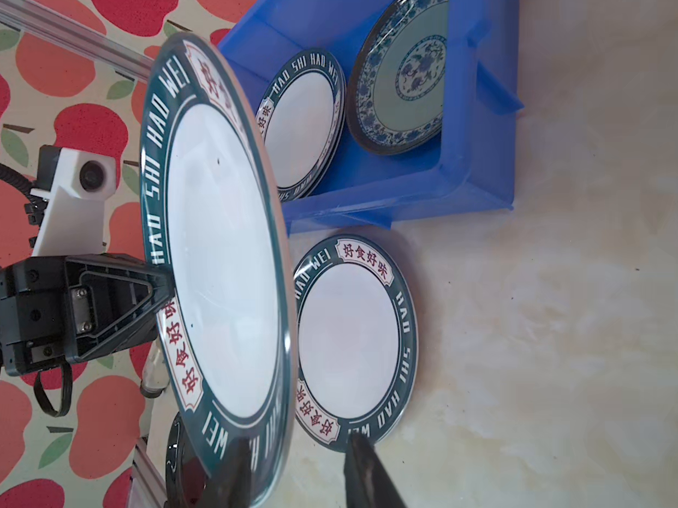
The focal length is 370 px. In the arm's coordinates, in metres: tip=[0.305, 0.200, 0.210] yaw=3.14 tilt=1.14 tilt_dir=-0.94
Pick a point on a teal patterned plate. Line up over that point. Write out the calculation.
Teal patterned plate: at (407, 69)
Going straight down, the gripper lands at: (565, 417)
Error right in the image ≈ -0.056 m
Error up in the image ≈ 0.268 m
Image right, in the arm's axes = (cos(yaw), sin(yaw)) = (cos(3.14), sin(3.14)) = (-1.000, 0.002)
Image up, in the arm's axes = (-sin(yaw), cos(yaw)) = (-0.002, -1.000)
Move = error right × image right + error up × image up = -0.056 × (-1.000, 0.002) + 0.268 × (-0.002, -1.000) = (0.055, -0.268) m
Goal = tip + move = (0.305, 0.200) + (0.055, -0.268) = (0.360, -0.068) m
Distance to move = √(0.055² + (-0.268)²) = 0.274 m
Lined up before moving (within 0.02 m)? 0.274 ≥ 0.02, so no
